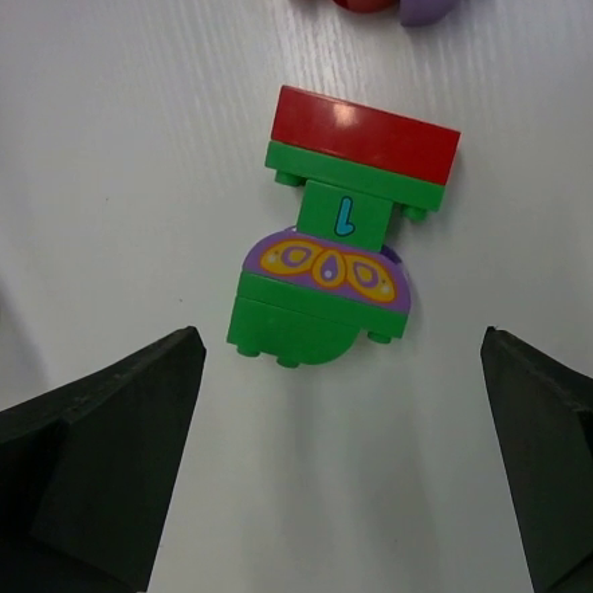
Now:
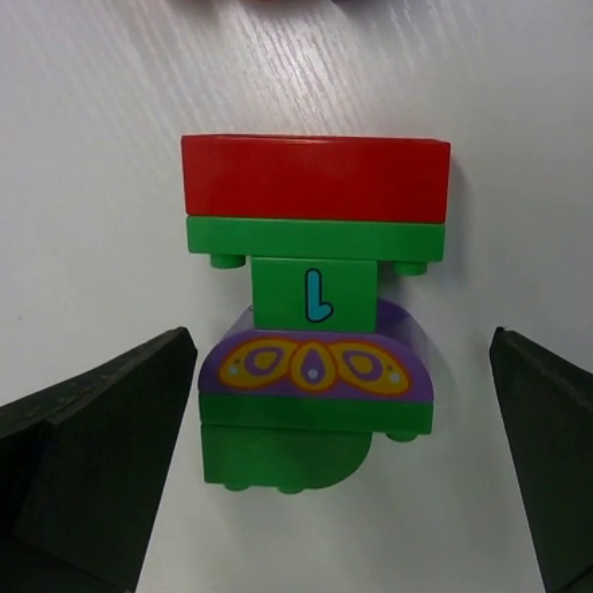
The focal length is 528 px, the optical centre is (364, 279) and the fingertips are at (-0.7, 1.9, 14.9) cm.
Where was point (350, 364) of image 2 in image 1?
[356, 272]
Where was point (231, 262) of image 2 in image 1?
[292, 181]
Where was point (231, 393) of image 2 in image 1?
[265, 276]
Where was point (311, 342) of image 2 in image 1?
[332, 250]
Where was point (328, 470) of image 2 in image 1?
[320, 350]
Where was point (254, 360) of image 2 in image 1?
[289, 254]
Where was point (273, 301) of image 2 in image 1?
[314, 214]
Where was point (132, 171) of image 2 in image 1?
[226, 108]
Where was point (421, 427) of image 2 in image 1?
[396, 331]
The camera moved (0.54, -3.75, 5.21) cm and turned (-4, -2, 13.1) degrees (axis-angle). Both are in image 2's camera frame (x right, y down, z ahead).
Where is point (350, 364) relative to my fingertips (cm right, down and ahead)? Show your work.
Same point in image 1: (356, 272)
Lens distortion: small
With the camera's turn undone = (356, 272) rotated by (4, 2, -13.1) degrees = (369, 235)
Parallax in y = 235 - 364 = -129 px
Pixels from centre = 235 - 279 = -44 px
Depth = (focal length * move down - pixels from centre * move ahead) / parallax = (528 * (-3.75) - (-44) * 5.21) / (-129) = (-1980 - (-229.24)) / (-129) = -1750.76 / (-129) = 13.6 cm
Right of the camera = (x - centre x) * depth / focal length = (350 - 364) * 13.6 / 528 = -0.4 cm
Down from the camera = (y - centre y) * depth / focal length = (364 - 279) * 13.6 / 528 = 2.2 cm
Offset = (right, down, depth) - fingertips = (-0.4, 2.2, 13.6) - (-0.7, 1.9, 14.9) = (0.3, 0.3, -1.3) cm
Between the fingers? yes
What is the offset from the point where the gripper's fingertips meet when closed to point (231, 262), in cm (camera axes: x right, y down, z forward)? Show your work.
Same point in image 1: (292, 181)
Lens distortion: small
With the camera's turn undone = (292, 181) rotated by (4, 2, -13.1) degrees = (285, 160)
Parallax in y = 160 - 262 = -102 px
Pixels from centre = 160 - 279 = -119 px
Depth = (focal length * move down - pixels from centre * move ahead) / parallax = (528 * (-3.75) - (-119) * 5.21) / (-102) = (-1980 - (-619.99)) / (-102) = -1360.01 / (-102) = 13.3 cm
Right of the camera = (x - centre x) * depth / focal length = (231 - 364) * 13.3 / 528 = -3.4 cm
Down from the camera = (y - centre y) * depth / focal length = (262 - 279) * 13.3 / 528 = -0.4 cm
Offset = (right, down, depth) - fingertips = (-3.4, -0.4, 13.3) - (-0.7, 1.9, 14.9) = (-2.7, -2.3, -1.6) cm
Between the fingers? no
